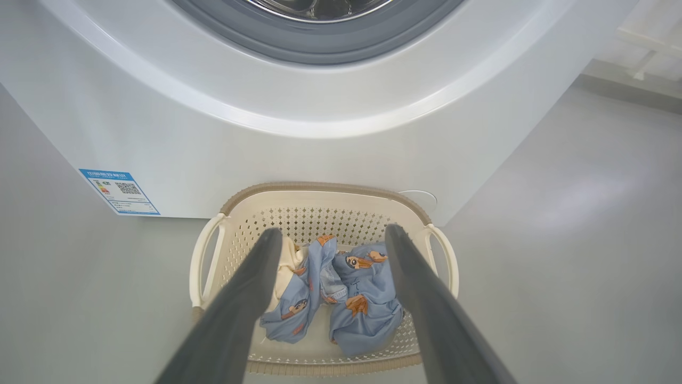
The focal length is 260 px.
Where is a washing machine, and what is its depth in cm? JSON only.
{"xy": [197, 99], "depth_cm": 27.8}
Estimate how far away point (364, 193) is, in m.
0.399
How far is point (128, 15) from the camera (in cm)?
21.8
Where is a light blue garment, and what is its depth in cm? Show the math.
Location: (360, 332)
Edge pixels: (347, 253), (373, 351)
Size in the image = sqrt((373 - 347)**2 + (351 - 253)**2) = 101 px
Actual size ~ 13.9 cm
Distance = focal length * actual size / size in the image = 260 * 13.9 / 101 = 35.8 cm
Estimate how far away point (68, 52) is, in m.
0.221
